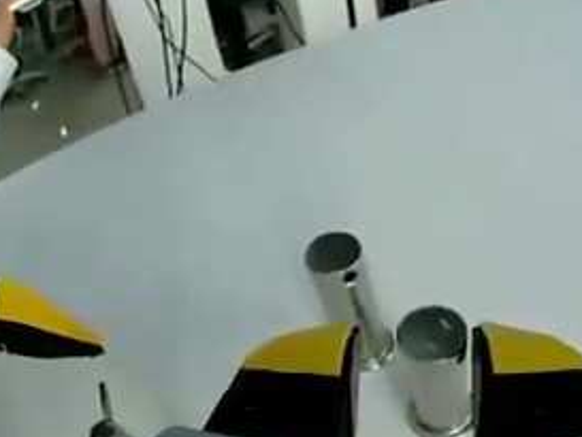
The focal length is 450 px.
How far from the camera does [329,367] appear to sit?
9.5 cm

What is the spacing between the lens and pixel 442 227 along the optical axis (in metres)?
0.233

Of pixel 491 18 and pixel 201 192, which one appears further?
pixel 491 18

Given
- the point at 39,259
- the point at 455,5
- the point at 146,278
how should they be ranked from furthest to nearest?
the point at 455,5 → the point at 39,259 → the point at 146,278

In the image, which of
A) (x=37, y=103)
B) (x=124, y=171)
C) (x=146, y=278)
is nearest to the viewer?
(x=146, y=278)

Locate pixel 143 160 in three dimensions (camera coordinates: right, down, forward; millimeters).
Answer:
(-129, -44, 377)

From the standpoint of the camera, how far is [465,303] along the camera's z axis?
0.193 m

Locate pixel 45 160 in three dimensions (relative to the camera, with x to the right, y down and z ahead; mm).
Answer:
(-268, -47, 437)

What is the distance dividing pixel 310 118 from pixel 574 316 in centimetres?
25.6

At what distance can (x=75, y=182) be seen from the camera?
1.241 ft

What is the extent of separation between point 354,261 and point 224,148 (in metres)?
0.234

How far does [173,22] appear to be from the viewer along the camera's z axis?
5.500ft

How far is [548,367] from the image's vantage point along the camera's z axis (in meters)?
0.076

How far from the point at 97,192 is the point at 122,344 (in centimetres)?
16.9

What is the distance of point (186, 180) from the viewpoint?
334 millimetres

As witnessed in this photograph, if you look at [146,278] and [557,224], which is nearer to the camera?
[557,224]

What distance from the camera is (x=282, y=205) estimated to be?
284 mm

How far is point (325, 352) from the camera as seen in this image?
0.102 meters

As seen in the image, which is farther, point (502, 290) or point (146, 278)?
point (146, 278)

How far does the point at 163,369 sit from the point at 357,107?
0.250 metres

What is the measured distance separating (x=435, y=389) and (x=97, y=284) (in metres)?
0.219

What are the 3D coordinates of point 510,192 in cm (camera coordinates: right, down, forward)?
(12.4, -1.2, 23.6)

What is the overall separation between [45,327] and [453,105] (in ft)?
1.010
